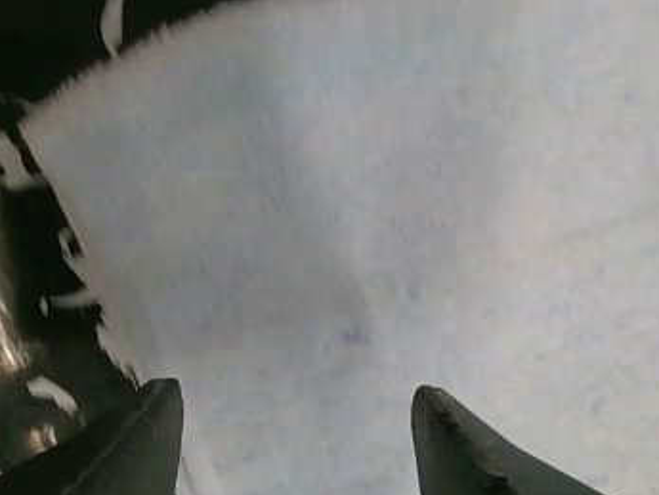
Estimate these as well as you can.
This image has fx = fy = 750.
Project the fingertip-to-towel at (x=564, y=165) vector onto the approach axis: how long is it? Tell me briefly.
About 6.0 centimeters, forward only.

teleop check: sideways distance from claw to the towel at (x=564, y=165)? Tell me briefly.
Looks like 6.3 centimeters to the right.

